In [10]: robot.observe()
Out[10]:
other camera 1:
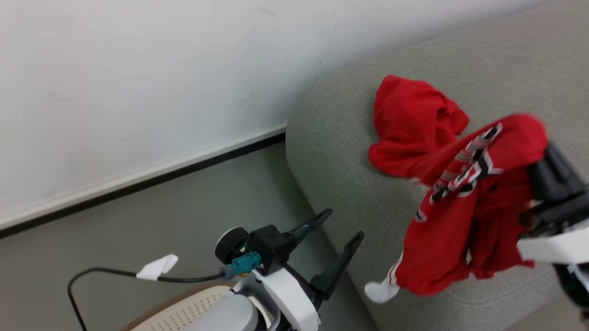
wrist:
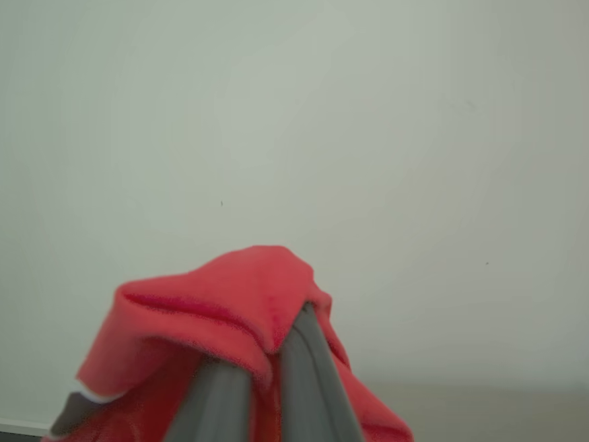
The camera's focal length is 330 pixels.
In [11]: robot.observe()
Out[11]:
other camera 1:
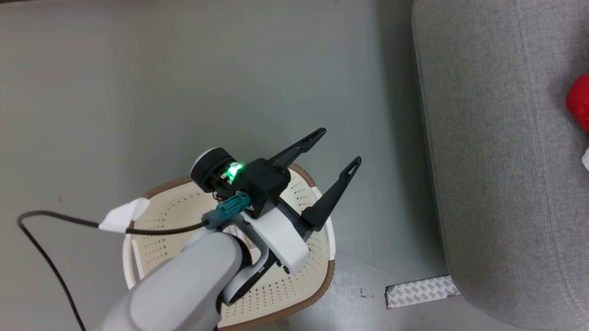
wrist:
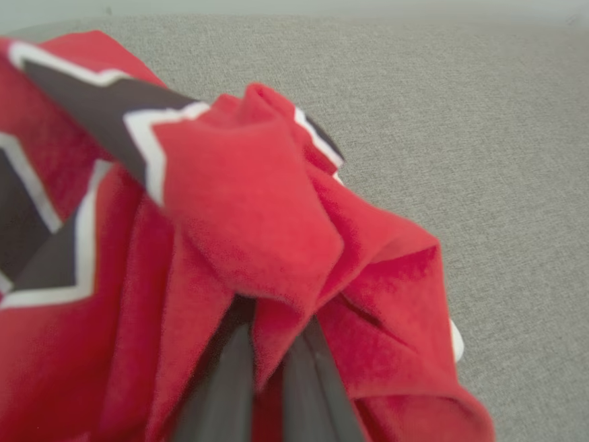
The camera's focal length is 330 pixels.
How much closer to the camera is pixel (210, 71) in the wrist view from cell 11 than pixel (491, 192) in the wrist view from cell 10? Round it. 17 in
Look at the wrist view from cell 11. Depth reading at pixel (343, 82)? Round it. 8 in
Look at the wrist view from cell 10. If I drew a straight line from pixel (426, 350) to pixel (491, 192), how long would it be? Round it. 13 in
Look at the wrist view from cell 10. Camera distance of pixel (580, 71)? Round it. 24 in
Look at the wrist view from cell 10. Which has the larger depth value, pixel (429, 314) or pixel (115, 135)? pixel (429, 314)
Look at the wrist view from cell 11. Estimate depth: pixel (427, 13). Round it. 16 in
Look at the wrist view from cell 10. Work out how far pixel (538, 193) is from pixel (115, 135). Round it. 31 in
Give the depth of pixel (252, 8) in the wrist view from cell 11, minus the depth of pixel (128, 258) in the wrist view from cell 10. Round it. -9 in
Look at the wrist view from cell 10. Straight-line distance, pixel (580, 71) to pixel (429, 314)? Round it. 20 in
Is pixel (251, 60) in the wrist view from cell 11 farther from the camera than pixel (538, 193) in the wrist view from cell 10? no
